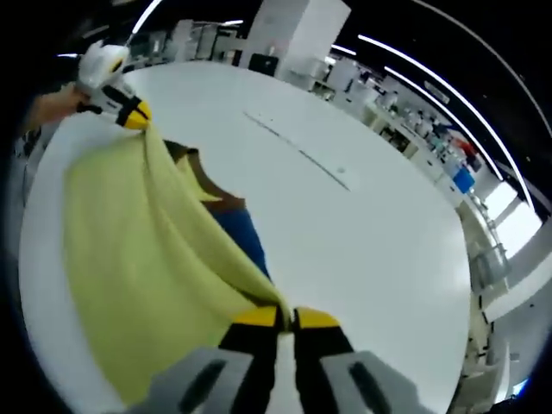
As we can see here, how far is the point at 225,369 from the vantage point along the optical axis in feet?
0.156

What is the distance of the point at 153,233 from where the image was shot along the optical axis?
13.0 cm

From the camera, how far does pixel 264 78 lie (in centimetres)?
74.6

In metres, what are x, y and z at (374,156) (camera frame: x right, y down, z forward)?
(0.262, -0.187, 0.453)

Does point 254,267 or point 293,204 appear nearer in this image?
point 254,267

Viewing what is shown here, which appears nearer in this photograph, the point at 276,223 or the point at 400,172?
the point at 276,223

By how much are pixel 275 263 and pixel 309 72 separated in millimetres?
2762

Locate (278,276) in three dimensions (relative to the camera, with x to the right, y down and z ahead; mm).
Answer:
(-5, 52, 166)

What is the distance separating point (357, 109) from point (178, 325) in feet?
7.727

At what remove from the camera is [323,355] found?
59 mm

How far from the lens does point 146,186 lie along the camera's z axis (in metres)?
0.151

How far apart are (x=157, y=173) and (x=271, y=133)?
0.243 metres

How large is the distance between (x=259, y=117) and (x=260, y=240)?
12.56 inches

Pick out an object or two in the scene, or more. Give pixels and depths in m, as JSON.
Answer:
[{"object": "strip", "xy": [316, 163], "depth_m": 0.310}, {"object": "yellow garment", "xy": [147, 259], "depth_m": 0.115}]

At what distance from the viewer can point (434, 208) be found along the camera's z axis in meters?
0.431

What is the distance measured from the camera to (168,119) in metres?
0.272

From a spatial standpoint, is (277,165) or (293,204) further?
(277,165)

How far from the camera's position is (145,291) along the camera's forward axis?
10.1cm
